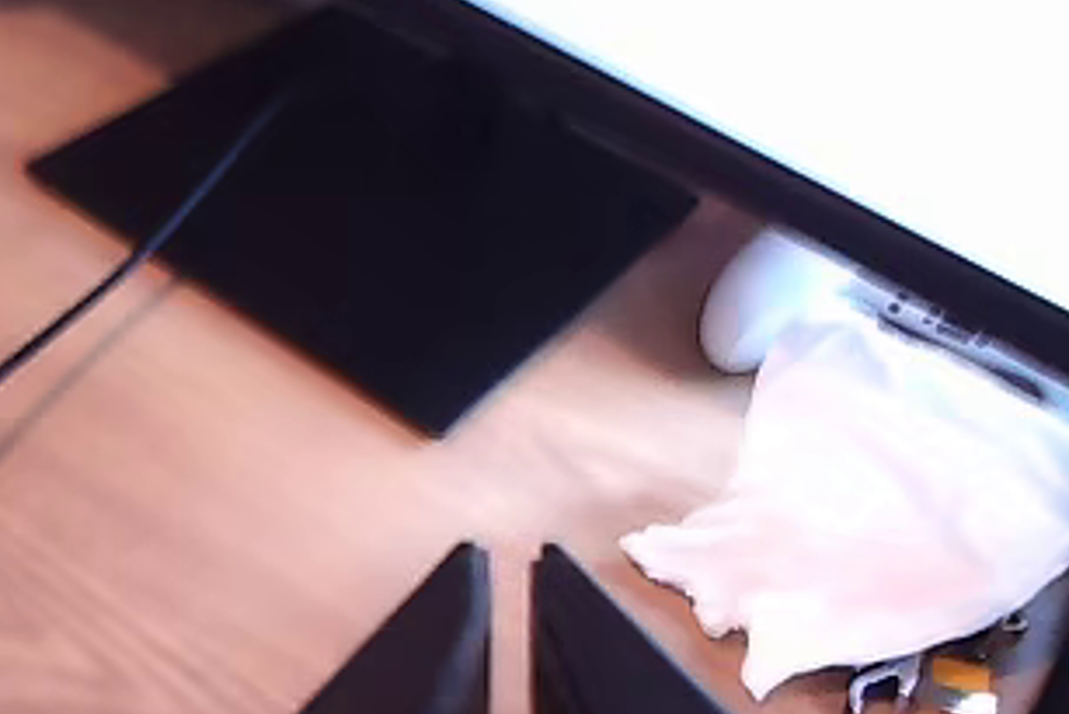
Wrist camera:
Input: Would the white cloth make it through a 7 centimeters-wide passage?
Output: No
